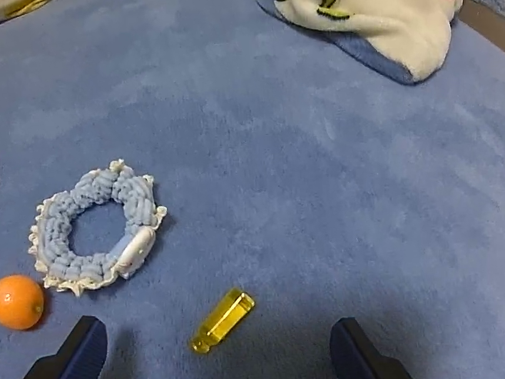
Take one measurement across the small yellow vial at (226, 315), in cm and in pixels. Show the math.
True size ≈ 3.0 cm
Endpoints: (193, 351), (247, 293)
Apparent size = sqrt((247 - 193)^2 + (351 - 293)^2) = 79 px
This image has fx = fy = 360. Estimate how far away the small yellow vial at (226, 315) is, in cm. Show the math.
Distance from the camera = focal length * true size / apparent size = 360 * 3.0 / 79 = 13.7 cm
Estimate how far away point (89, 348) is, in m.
0.099
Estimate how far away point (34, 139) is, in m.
0.220
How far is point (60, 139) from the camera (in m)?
0.215
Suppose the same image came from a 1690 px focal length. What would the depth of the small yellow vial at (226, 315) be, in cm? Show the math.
Distance from the camera = focal length * true size / apparent size = 1690 * 3.0 / 79 = 64.2 cm
